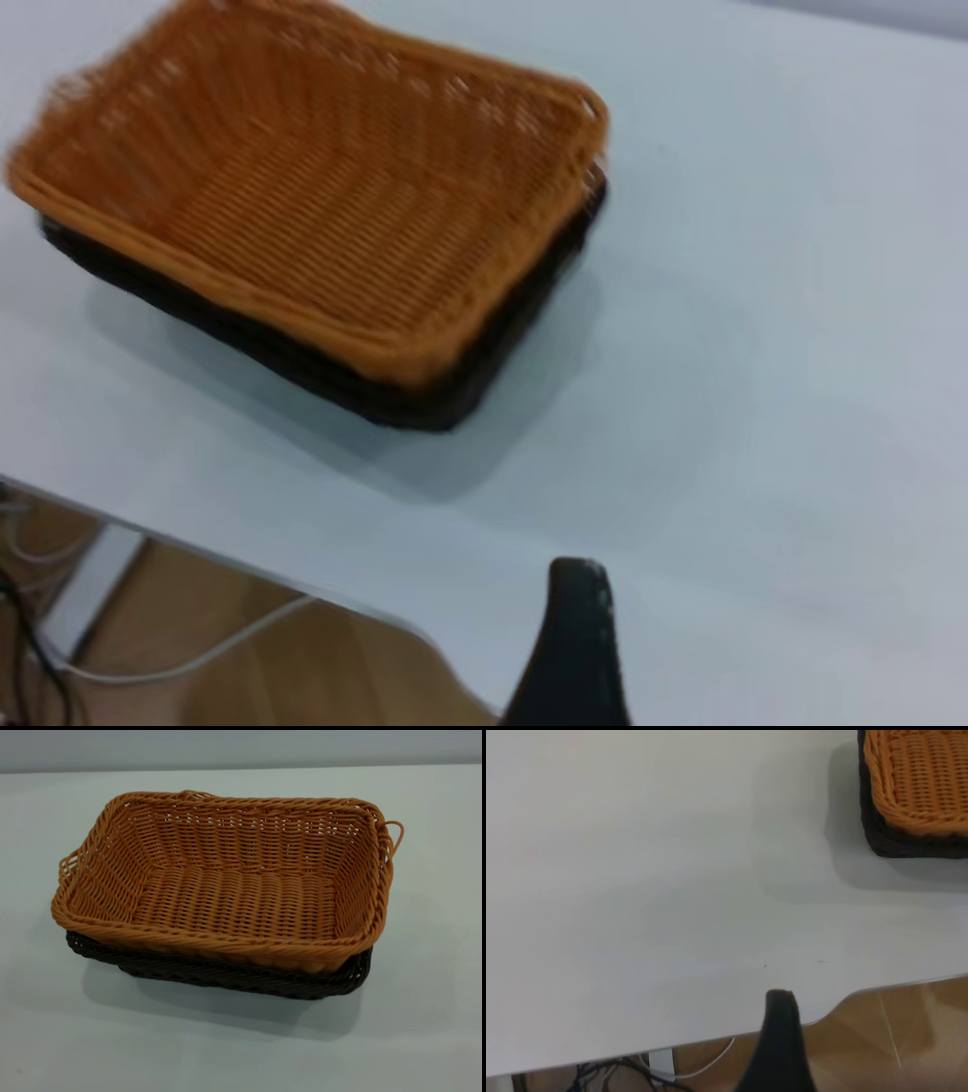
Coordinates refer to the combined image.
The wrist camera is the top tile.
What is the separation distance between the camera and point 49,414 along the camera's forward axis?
0.57m

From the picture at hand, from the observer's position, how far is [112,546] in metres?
1.41

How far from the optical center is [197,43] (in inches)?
23.23

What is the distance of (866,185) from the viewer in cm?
63.1

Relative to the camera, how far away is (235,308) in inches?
18.44

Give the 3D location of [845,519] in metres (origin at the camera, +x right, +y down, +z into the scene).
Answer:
(0.200, 0.080, 0.502)

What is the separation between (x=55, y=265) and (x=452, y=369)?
0.34 m

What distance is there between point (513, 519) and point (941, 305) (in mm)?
300

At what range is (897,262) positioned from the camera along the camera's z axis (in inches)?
23.40

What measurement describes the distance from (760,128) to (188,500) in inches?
18.30

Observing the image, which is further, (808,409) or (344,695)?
(344,695)

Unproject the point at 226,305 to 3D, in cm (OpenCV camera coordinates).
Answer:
(-12.7, -3.3, 46.8)

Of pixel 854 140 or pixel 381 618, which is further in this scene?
pixel 854 140

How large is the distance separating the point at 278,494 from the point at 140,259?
0.15 m

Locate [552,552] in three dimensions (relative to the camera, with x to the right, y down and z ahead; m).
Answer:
(0.042, 0.099, 0.500)

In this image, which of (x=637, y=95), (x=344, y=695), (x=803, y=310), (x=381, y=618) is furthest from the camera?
(x=344, y=695)

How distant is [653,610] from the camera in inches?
18.92

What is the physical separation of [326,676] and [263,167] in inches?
34.62

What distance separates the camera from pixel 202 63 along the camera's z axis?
0.60 metres

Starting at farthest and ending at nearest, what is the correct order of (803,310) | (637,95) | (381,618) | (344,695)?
1. (344,695)
2. (637,95)
3. (803,310)
4. (381,618)

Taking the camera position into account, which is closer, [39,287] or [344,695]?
[39,287]

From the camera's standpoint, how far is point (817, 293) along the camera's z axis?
585 mm

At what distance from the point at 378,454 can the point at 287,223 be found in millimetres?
162
